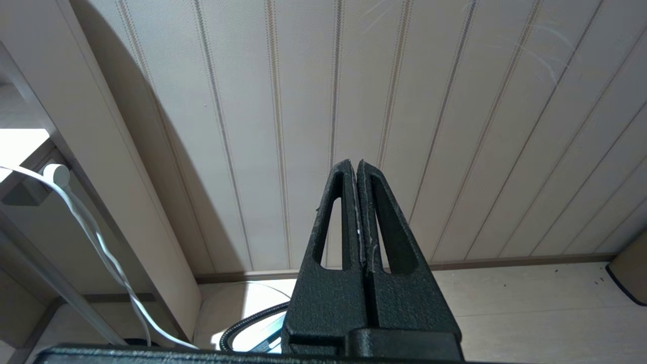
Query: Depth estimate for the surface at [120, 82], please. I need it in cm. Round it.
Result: Close to 67 cm.
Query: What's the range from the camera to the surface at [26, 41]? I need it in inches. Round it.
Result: Close to 17 in.
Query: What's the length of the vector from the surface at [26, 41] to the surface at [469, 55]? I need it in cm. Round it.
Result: Looks like 75 cm.
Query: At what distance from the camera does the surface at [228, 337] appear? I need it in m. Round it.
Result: Roughly 1.00 m from the viewpoint.
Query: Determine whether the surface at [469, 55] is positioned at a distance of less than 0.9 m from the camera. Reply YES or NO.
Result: YES
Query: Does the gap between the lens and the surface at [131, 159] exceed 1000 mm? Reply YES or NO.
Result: NO
